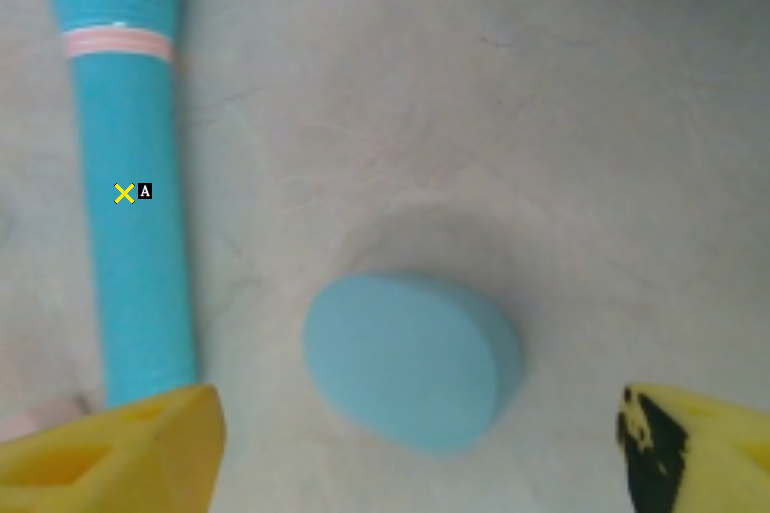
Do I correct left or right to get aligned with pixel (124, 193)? left
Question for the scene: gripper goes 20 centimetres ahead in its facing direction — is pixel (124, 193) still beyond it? nope
